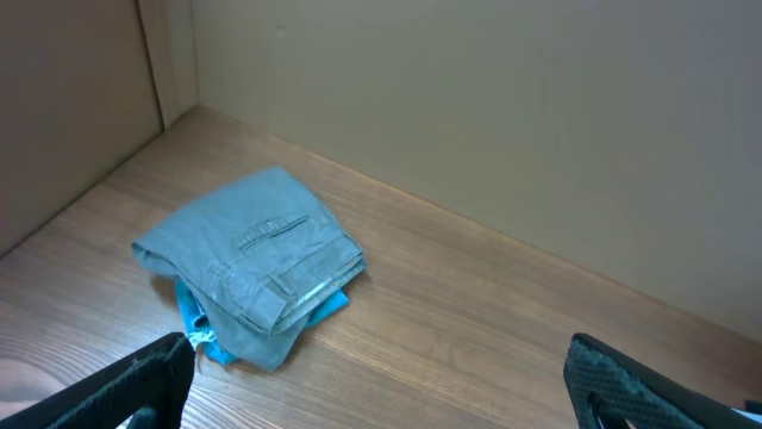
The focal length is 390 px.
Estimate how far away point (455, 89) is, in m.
0.629
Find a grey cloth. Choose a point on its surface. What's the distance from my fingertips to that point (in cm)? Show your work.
Where the fingertips would meet: pixel (379, 352), depth ≈ 9.5 cm
Grey cloth: pixel (255, 244), depth ≈ 54.7 cm
Ahead = object depth - fingertip depth = 54.7 - 9.5 = 45.2 cm
Right of the fingertips ≈ -18.0 cm
Down from the fingertips ≈ 0.8 cm
Straight-line distance = √(ahead² + right² + down²) = √(45.2² + (-18.0)² + 0.8²) = 48.7 cm
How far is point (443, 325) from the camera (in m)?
0.650
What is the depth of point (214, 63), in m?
0.749
